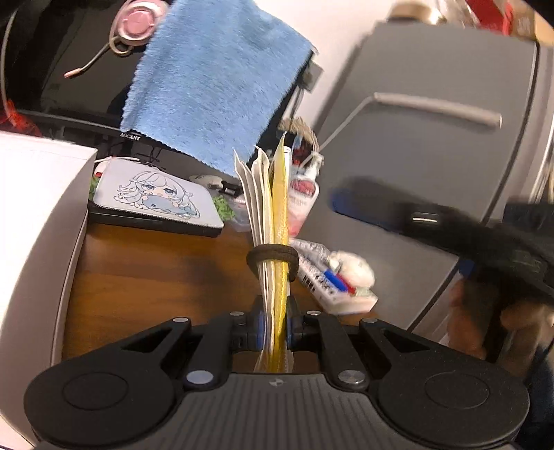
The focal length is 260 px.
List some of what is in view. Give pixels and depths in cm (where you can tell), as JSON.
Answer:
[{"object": "blue towel", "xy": [214, 89], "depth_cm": 41.9}, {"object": "shopping bag", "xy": [273, 207], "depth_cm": 13.5}, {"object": "grey fridge", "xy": [432, 155], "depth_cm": 39.2}, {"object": "pink headset", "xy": [139, 21]}, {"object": "wooden desk", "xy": [155, 269], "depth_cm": 28.8}, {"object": "dark elastic band", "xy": [272, 255]}]

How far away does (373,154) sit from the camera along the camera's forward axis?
1.641ft

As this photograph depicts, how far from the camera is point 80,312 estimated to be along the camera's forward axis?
0.178 m

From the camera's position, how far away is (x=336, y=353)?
0.234 ft

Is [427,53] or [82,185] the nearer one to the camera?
[82,185]

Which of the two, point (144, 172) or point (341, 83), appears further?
point (341, 83)

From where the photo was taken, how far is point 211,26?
332 mm

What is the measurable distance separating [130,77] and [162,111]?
0.097 meters

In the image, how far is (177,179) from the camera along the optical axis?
0.477 m

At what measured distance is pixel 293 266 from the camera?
0.429 ft

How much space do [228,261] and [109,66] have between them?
0.409m

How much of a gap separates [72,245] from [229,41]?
0.434 m

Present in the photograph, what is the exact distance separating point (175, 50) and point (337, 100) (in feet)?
1.421

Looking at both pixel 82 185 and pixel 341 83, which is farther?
pixel 341 83

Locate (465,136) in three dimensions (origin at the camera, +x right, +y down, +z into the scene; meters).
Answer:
(0.333, -0.187, 0.337)

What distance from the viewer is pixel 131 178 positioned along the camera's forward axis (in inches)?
15.02

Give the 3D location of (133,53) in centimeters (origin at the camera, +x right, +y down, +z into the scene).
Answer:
(-24.8, -32.6, 30.1)

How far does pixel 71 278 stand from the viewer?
0.185 meters
